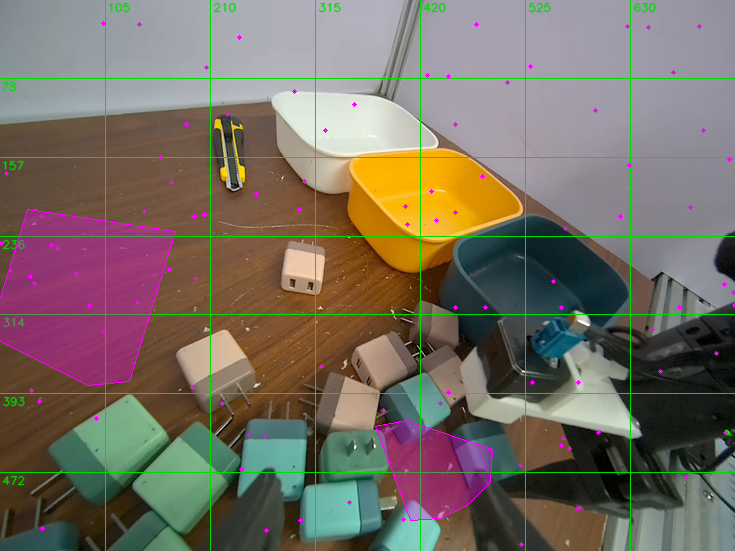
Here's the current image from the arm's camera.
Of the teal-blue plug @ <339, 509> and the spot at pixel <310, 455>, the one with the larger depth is the spot at pixel <310, 455>.
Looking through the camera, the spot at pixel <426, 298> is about 37.0cm away.
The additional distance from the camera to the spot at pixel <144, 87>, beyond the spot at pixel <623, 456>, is 30.9cm.
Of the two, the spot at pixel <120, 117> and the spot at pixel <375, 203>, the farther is the spot at pixel <120, 117>.
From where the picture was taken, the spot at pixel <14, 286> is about 25.4cm away.
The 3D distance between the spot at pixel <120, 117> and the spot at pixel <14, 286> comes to 28.8cm.
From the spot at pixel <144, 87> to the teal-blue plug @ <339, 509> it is 57.2cm.
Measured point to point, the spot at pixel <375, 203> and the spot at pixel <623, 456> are 28.9cm apart.
